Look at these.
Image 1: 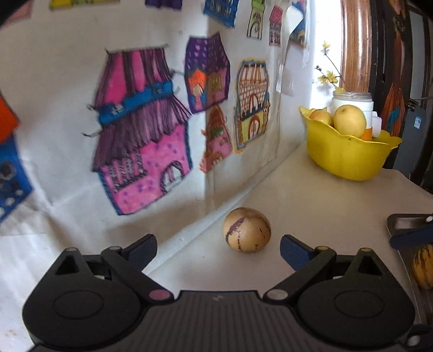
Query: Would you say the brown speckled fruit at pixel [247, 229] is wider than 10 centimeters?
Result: nope
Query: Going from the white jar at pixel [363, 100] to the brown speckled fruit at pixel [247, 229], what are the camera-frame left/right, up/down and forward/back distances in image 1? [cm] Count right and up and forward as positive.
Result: [-22, -19, -6]
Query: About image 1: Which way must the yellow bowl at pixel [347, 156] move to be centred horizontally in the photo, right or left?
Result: left
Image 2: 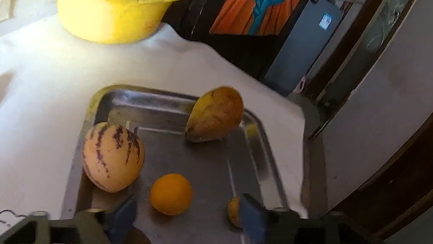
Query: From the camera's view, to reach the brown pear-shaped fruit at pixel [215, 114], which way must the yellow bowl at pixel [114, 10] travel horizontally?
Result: right
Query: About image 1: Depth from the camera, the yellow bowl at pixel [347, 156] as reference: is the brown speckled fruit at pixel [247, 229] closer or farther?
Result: closer
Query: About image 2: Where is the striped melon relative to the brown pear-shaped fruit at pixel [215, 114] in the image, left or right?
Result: left
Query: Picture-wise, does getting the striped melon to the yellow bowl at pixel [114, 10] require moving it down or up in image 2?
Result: up
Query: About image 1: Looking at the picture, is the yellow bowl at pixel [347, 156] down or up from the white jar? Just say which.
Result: down
